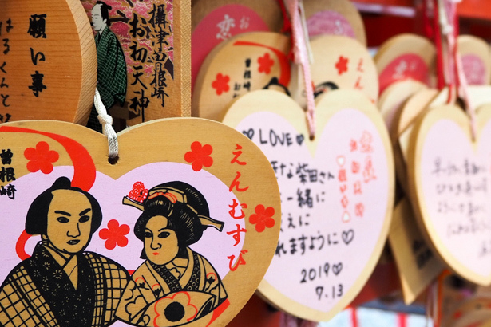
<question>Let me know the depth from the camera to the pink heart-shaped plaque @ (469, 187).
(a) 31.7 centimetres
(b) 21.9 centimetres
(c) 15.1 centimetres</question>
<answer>(a)</answer>
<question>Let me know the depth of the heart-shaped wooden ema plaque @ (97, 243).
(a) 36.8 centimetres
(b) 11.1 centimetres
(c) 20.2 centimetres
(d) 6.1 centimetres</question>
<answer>(c)</answer>
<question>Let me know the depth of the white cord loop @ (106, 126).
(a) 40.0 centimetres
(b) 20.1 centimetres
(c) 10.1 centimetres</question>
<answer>(b)</answer>
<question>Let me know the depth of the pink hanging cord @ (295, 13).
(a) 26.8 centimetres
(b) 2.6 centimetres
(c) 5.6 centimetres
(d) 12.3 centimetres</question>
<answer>(a)</answer>
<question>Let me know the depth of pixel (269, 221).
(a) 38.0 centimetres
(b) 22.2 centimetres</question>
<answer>(b)</answer>
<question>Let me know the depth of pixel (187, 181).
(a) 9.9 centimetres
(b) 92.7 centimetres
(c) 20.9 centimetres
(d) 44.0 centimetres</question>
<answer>(c)</answer>
